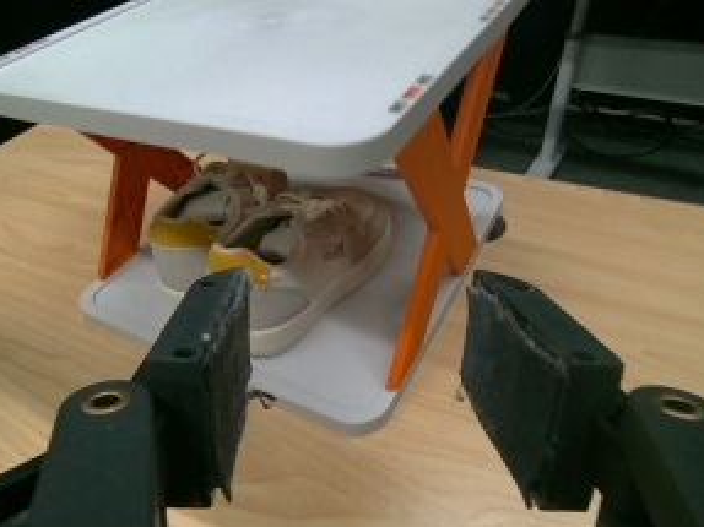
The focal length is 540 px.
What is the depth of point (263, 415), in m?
0.31
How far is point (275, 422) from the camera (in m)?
0.30
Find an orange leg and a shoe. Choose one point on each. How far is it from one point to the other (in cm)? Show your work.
Orange leg: pixel (437, 155), depth ~ 25.1 cm
Shoe: pixel (310, 241), depth ~ 31.6 cm
Difference in the image plane ~ 7.0 cm
Depth difference = 31.6 - 25.1 = 6.5 cm
Total distance = sqrt(difference in the image plane**2 + depth difference**2) = sqrt(7.0**2 + 6.5**2) = 9.6 cm
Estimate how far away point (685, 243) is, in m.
0.38
